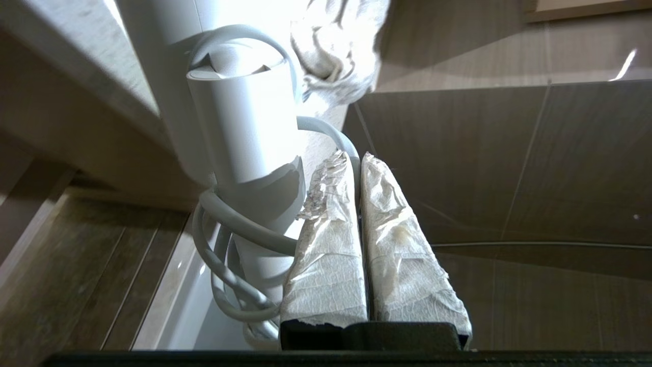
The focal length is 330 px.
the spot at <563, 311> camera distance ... 1.000m.
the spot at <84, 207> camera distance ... 0.689m.
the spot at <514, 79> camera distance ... 0.468m.
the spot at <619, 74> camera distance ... 0.416m.
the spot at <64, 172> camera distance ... 0.581m.
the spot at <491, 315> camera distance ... 1.075m.
